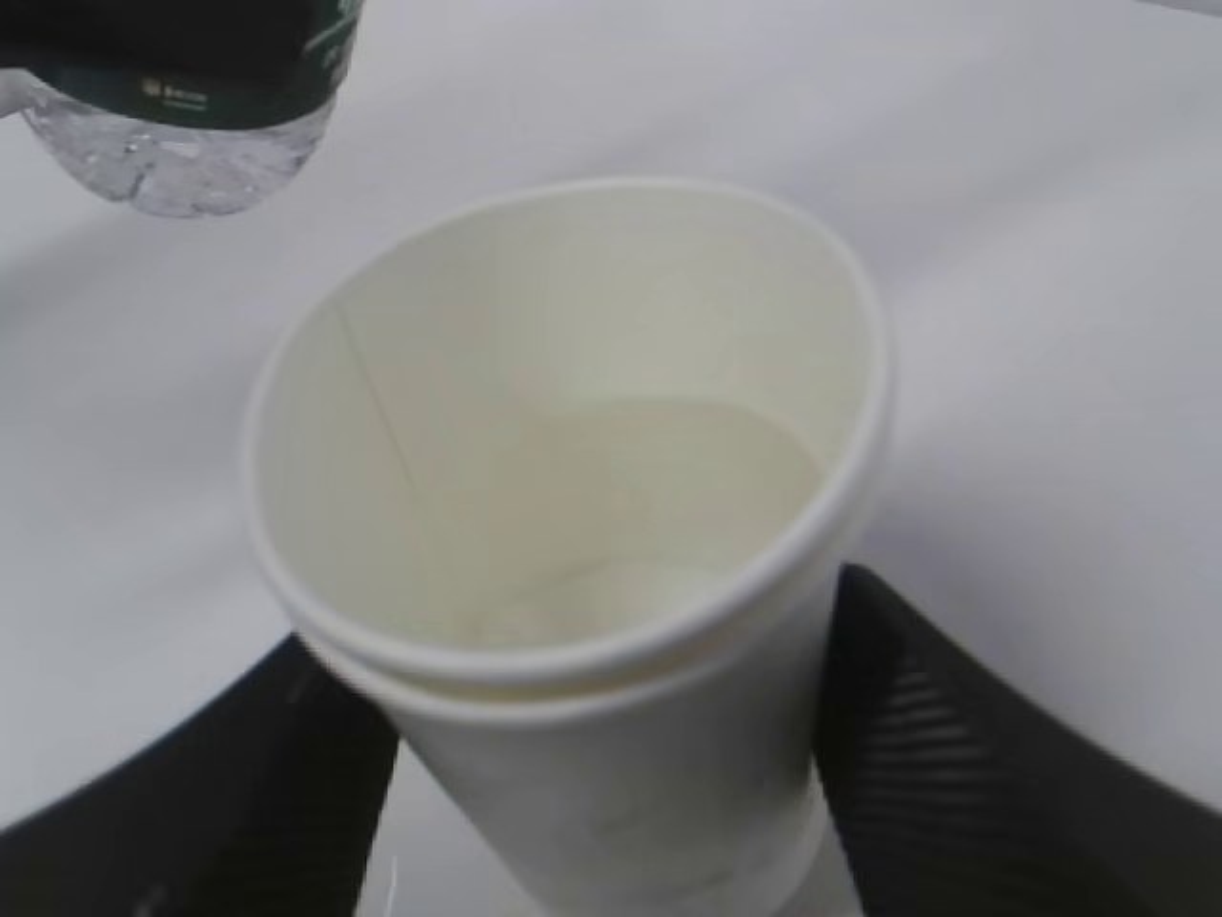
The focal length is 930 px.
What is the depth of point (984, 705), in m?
0.09
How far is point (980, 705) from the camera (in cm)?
8.5
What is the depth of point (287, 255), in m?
0.36
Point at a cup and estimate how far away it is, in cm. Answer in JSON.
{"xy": [562, 459], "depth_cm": 15.0}
